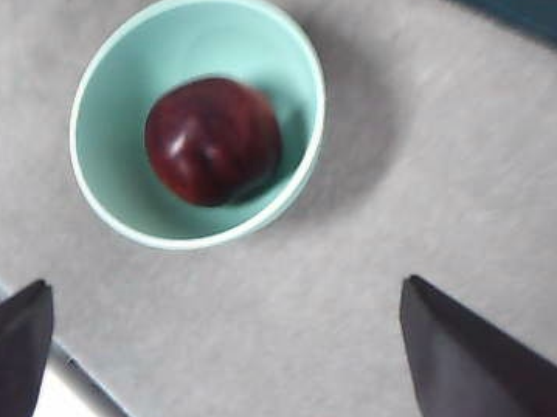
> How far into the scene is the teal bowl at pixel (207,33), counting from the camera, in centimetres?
~33.3 centimetres
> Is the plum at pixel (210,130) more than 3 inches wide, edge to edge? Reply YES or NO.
NO
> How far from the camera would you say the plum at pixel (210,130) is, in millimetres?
~300 millimetres
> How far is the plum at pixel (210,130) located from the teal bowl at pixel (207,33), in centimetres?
~5.7 centimetres
